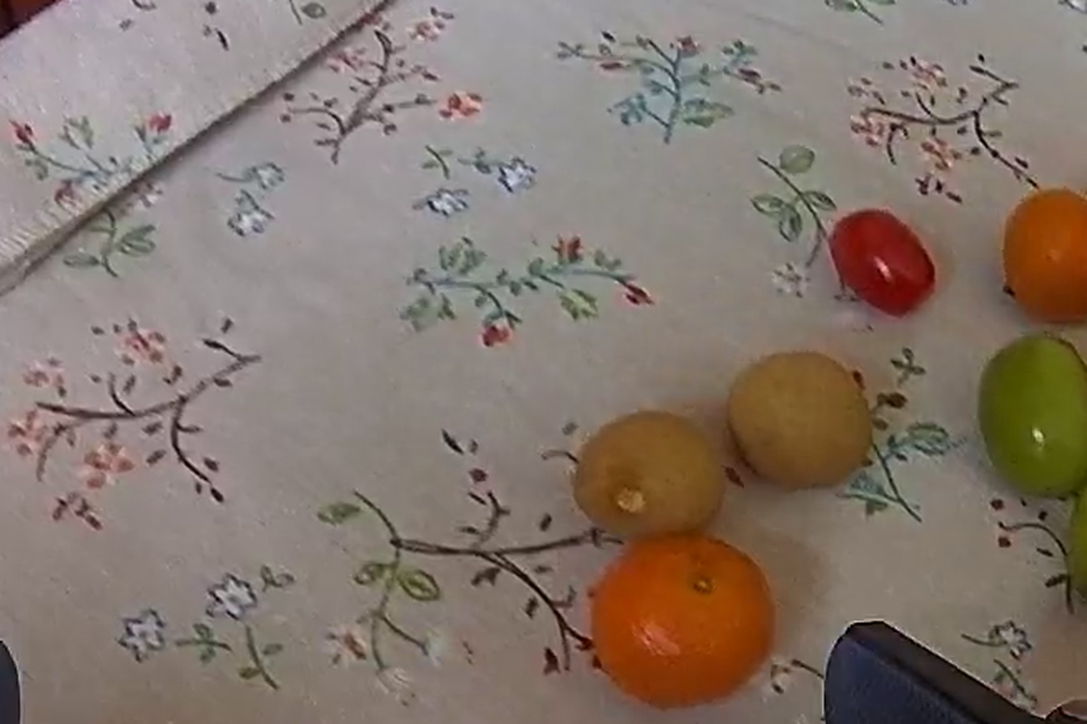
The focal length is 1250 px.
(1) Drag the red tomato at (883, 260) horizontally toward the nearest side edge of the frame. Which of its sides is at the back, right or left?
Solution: left
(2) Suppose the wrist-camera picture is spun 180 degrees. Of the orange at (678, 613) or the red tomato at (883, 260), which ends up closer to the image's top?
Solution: the orange
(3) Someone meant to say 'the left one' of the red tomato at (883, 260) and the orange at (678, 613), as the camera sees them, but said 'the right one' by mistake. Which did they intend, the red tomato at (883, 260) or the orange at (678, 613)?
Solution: the orange
